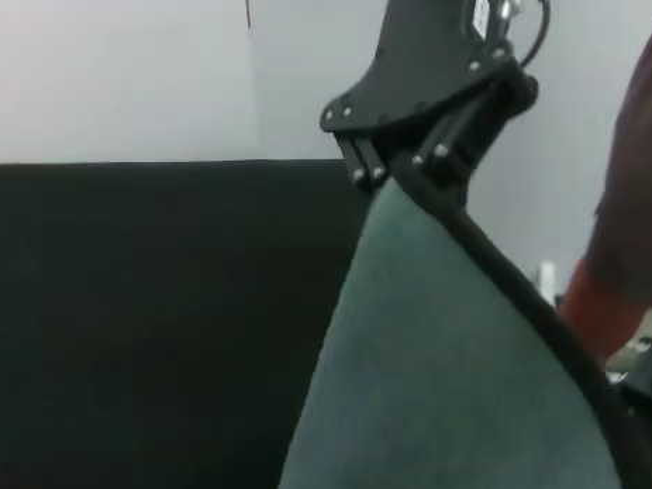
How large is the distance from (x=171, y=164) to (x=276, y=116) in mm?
122

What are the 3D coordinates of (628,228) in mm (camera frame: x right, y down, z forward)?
(340, -17, 981)

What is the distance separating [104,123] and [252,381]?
373mm

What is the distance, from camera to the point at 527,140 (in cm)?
114.6

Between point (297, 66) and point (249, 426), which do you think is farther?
point (297, 66)

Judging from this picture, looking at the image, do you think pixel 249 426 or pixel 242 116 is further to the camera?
pixel 242 116

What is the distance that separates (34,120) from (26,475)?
0.42m

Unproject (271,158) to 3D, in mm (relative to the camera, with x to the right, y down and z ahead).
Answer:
(-58, -91, 910)

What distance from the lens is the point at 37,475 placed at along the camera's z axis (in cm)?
55.1

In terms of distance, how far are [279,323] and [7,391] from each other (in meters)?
0.21

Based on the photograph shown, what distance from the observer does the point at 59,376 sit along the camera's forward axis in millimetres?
628

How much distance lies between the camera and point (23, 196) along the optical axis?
0.85 m

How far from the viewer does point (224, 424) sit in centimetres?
58.5

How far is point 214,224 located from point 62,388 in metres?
0.23

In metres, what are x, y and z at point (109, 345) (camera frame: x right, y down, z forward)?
(-0.167, 0.078, 0.656)

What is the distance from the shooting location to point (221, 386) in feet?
2.02

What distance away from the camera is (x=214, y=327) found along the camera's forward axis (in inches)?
26.47

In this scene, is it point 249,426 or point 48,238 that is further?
point 48,238

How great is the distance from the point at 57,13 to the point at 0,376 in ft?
1.15

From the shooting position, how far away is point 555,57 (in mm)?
1080

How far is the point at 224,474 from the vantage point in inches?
21.58
